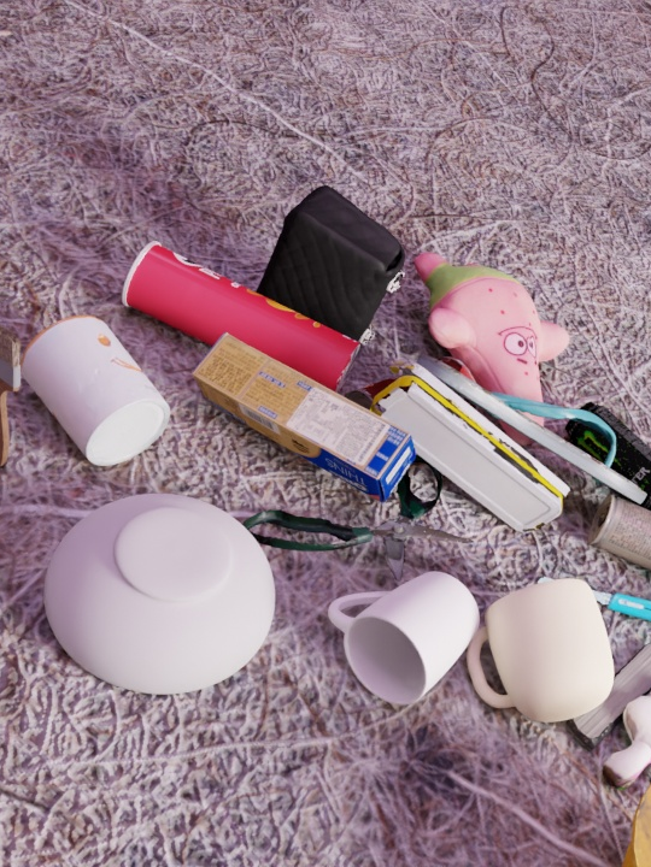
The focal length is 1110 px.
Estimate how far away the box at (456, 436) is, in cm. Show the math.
Opposite edges: (381, 382), (553, 519)
True size across the view ≈ 20.4 cm
Size in the image = √((553 - 381)² + (519 - 382)²) = 220 px
Distance = focal length × true size / size in the image = 1110 × 20.4 / 220 = 102.9 cm
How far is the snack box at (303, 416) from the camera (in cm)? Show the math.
Opposite edges: (201, 361), (406, 473)
True size across the view ≈ 21.1 cm
Size in the image = √((406 - 201)² + (473 - 361)²) = 234 px
Distance = focal length × true size / size in the image = 1110 × 21.1 / 234 = 100.1 cm
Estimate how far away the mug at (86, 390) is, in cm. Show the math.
Opposite edges: (46, 328), (143, 451)
True size across the view ≈ 13.4 cm
Size in the image = √((143 - 46)² + (451 - 328)²) = 157 px
Distance = focal length × true size / size in the image = 1110 × 13.4 / 157 = 94.7 cm
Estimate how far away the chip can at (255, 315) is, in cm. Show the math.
Opposite edges: (130, 266), (345, 372)
True size across the view ≈ 23.2 cm
Size in the image = √((345 - 130)² + (372 - 266)²) = 240 px
Distance = focal length × true size / size in the image = 1110 × 23.2 / 240 = 107.3 cm
